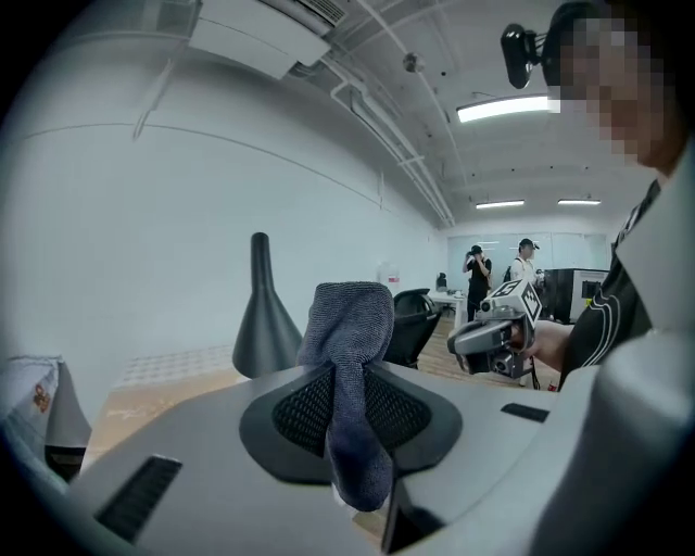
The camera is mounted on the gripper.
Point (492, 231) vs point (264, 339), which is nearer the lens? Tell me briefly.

Point (264, 339), I think.

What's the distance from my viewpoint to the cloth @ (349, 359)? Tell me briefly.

Somewhere near 9.5 cm.

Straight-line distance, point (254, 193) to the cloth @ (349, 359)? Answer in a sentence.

I get 131.5 cm.

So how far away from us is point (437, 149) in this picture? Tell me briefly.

Close to 260.3 cm.

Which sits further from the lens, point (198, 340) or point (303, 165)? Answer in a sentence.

Point (303, 165) is the farther one.

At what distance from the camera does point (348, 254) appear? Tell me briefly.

174.1 cm or so.

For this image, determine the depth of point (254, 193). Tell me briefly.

101.6 cm or so.

